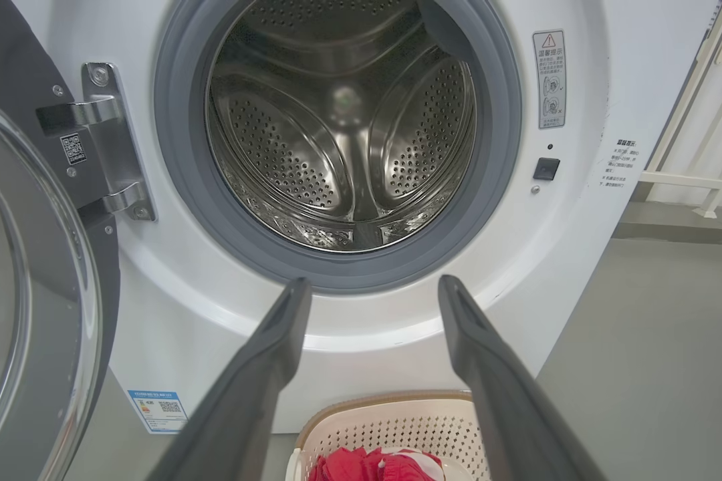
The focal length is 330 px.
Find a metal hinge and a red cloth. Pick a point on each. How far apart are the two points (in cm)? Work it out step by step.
Metal hinge: at (98, 114), depth: about 25.4 cm
Red cloth: at (348, 465), depth: about 40.4 cm
Gap across the image: about 43.5 cm
Depth gap = 40.4 - 25.4 = 15.0 cm
Total distance = sqrt(gap across the image^2 + depth gap^2) = sqrt(43.5^2 + 15.0^2) = 46.0 cm
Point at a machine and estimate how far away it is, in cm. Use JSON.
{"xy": [366, 145], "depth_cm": 61.7}
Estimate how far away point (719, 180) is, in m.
1.281
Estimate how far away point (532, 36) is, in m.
0.271
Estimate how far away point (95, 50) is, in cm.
25.1
